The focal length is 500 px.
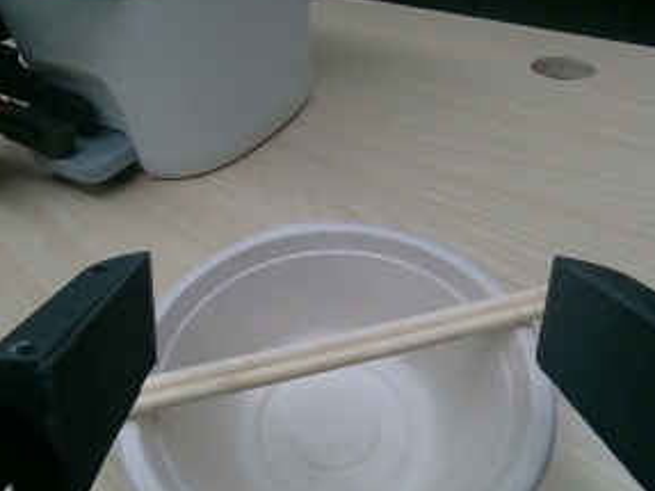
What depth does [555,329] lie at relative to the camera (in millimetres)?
98

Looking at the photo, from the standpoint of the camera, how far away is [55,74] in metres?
0.298

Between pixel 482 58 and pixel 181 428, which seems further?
pixel 482 58

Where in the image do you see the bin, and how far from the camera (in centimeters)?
(167,60), 26.4 centimeters

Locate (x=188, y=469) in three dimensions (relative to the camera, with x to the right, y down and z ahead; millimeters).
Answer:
(-44, 70, 153)

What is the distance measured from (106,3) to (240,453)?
0.220m

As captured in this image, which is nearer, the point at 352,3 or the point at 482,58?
the point at 482,58

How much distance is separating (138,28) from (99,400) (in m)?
0.230

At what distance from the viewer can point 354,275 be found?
20.5 cm

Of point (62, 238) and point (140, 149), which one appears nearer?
point (62, 238)

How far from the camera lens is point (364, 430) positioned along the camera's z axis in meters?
0.184

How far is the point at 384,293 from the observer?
203 mm

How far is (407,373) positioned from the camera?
0.655ft

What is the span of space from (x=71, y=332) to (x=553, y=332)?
8.5 cm

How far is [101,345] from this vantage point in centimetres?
7.4

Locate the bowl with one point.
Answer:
(329, 380)

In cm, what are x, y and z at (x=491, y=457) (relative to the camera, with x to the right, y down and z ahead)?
(4.6, 6.0, 14.4)

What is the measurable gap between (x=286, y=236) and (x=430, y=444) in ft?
0.308

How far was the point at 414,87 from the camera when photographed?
405 mm
